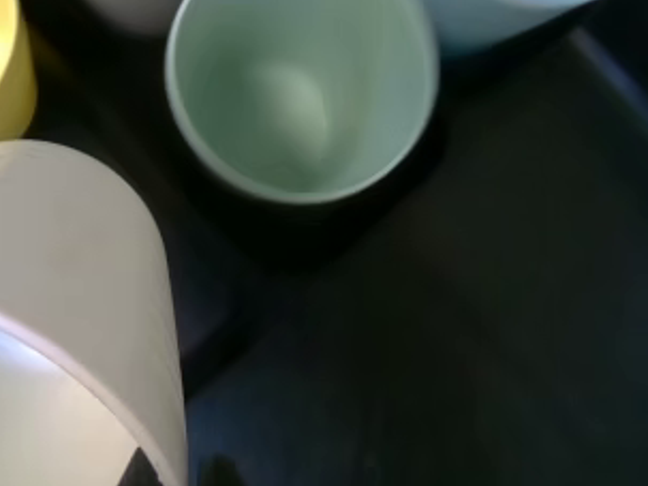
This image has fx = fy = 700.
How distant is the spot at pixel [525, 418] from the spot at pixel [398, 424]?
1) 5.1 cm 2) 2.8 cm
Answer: 1)
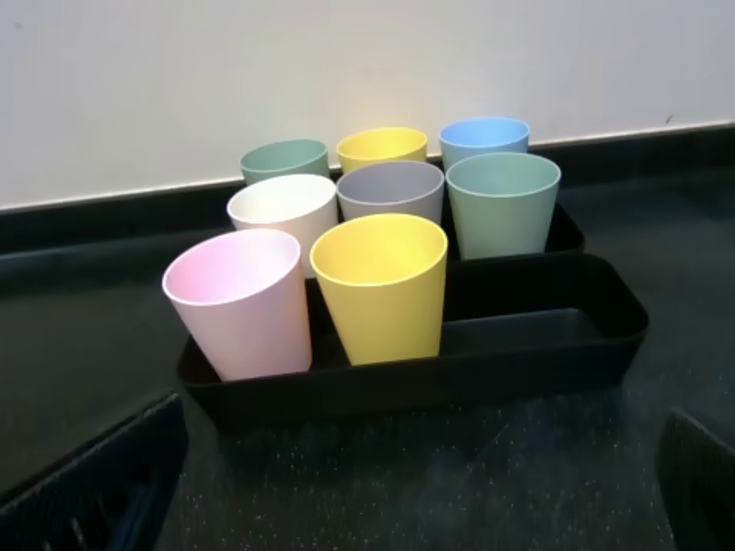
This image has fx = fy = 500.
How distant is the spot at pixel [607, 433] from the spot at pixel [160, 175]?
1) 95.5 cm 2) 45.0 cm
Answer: 2)
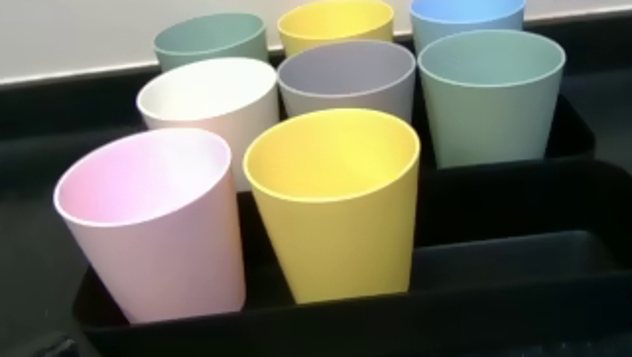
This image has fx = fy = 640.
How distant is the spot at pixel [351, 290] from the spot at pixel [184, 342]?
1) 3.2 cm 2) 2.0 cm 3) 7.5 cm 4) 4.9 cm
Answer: 3)
